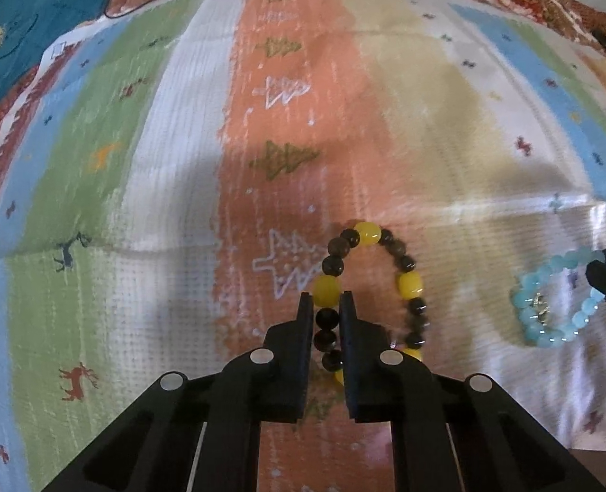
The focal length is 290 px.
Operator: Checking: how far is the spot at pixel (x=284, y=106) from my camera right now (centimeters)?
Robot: 19.0 centimeters
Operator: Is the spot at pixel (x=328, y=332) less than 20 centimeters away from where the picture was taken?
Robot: Yes
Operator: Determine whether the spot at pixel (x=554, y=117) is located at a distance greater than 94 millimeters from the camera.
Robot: Yes
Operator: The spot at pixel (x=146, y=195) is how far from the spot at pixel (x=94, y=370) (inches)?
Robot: 4.3 inches
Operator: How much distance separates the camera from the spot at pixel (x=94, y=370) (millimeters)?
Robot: 122 millimeters
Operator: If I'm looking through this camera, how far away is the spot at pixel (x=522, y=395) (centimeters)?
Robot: 11.6 centimeters
